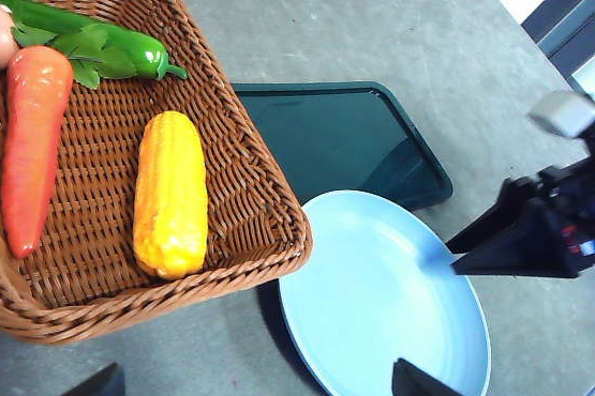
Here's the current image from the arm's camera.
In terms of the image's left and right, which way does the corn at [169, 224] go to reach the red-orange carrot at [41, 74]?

Left

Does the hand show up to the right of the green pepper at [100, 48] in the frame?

Yes

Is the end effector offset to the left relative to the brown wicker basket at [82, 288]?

No

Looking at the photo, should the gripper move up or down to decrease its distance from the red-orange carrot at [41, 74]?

Up

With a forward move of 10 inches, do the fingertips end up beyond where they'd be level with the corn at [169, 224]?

Yes

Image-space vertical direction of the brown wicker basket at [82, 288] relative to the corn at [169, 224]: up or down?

Down

